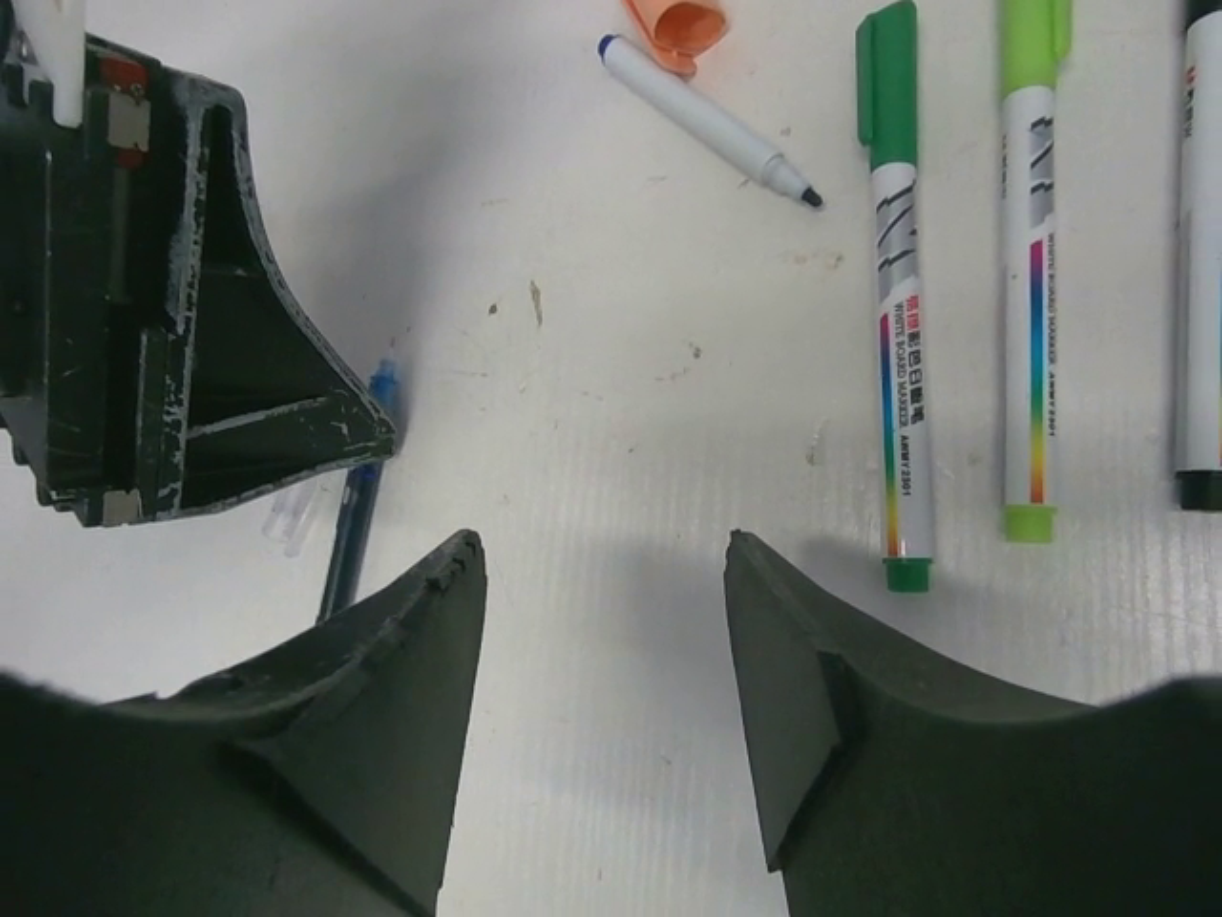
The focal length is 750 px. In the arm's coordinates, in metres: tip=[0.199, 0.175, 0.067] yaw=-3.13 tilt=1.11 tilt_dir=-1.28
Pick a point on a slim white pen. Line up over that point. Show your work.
Slim white pen: at (659, 86)
Spot straight below the gripper: (703, 558)
Error right in the picture ≈ -0.006 m
Error up in the picture ≈ 0.131 m
Picture right, in the arm's axes = (cos(yaw), sin(yaw)) = (cos(-3.13), sin(-3.13)) = (-1.000, -0.012)
Picture up, in the arm's axes = (-sin(yaw), cos(yaw)) = (0.012, -1.000)
Move = error right * picture right + error up * picture up = -0.006 * (-1.000, -0.012) + 0.131 * (0.012, -1.000) = (0.008, -0.131) m
Target = tip + move = (0.199, 0.175) + (0.008, -0.131) = (0.207, 0.044) m
Length of the move = sqrt(0.008^2 + (-0.131)^2) = 0.131 m
Lined up already (within 0.02 m)? 0.131 >= 0.02, so no
